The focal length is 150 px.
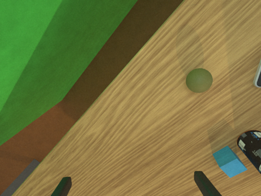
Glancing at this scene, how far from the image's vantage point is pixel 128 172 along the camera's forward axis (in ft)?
1.288

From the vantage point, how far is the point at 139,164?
1.237 feet

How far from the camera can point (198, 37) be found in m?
0.252

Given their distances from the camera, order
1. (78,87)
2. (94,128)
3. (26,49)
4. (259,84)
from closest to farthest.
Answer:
(259,84) < (94,128) < (26,49) < (78,87)

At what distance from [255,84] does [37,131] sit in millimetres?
1780

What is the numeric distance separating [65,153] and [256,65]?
1.511 feet

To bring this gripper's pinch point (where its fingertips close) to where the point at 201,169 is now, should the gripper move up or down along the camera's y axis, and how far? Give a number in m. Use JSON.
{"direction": "down", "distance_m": 0.106}

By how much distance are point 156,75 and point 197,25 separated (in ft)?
0.344

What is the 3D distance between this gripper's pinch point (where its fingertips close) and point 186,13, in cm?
25.2

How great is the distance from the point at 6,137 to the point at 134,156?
783mm

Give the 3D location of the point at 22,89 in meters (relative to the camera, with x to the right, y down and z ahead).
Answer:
(-0.384, -0.030, 0.526)

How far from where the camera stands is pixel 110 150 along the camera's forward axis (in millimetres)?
370

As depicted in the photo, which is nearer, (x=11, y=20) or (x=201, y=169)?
(x=11, y=20)

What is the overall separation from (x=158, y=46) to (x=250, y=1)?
0.150 m

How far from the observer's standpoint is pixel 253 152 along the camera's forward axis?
26.8 centimetres

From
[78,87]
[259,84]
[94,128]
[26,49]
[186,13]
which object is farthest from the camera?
[78,87]

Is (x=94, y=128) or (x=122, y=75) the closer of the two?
(x=122, y=75)

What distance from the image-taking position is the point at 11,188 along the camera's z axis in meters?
1.389

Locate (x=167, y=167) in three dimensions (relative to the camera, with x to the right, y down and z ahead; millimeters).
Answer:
(92, 172, 370)

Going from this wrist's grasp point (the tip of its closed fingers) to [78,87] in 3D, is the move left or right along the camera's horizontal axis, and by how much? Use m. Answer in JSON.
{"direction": "left", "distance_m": 0.452}

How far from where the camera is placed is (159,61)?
275 millimetres

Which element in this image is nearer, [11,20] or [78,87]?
[11,20]

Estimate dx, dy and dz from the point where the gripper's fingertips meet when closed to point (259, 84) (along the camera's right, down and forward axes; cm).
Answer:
(22.7, -9.2, 13.6)

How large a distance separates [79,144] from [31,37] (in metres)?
0.288

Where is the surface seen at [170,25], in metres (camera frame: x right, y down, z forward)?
(0.068, -0.122, 0.250)

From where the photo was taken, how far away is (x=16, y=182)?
1.444 metres

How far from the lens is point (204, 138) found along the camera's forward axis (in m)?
0.327
